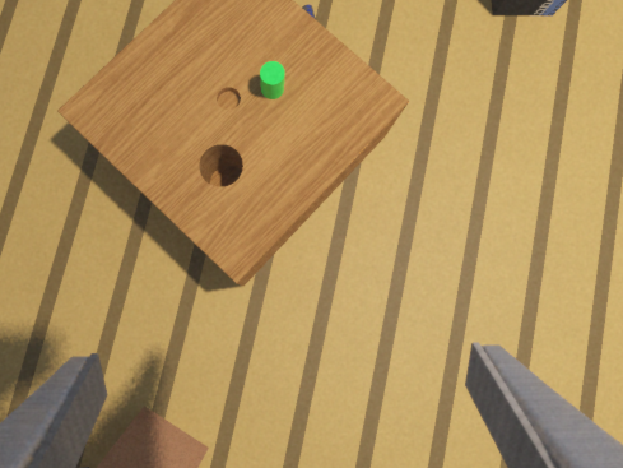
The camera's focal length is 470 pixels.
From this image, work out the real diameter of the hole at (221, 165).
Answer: 0.029 meters
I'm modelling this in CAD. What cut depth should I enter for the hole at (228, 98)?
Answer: 0.006 meters
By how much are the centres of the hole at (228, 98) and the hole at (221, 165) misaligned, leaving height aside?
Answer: 0.048 meters
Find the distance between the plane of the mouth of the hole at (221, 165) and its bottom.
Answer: 0.052 meters
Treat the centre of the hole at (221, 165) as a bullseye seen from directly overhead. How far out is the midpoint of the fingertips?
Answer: 0.107 meters
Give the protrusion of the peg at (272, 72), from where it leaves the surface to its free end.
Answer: 0.023 meters
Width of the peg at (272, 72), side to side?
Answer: 0.016 meters
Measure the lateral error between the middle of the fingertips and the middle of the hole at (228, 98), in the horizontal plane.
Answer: 0.151 meters
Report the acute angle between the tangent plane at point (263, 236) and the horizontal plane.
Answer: 0 degrees
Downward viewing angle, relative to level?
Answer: 81 degrees
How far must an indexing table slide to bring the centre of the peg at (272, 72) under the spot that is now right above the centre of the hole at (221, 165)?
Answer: 0.065 meters
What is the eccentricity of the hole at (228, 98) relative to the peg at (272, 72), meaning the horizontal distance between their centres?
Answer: 0.031 meters
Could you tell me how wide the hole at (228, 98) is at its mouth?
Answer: 0.016 meters
